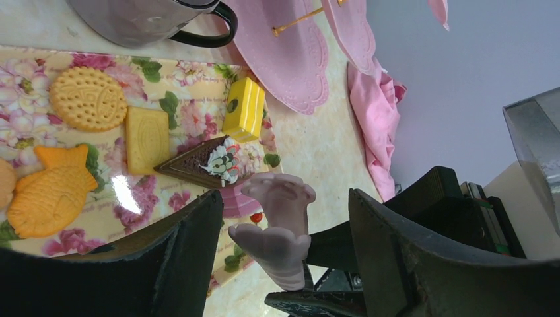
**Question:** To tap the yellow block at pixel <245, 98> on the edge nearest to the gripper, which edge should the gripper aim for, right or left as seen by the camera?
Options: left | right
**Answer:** right

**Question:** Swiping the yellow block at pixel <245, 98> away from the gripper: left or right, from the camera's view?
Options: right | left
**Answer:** left

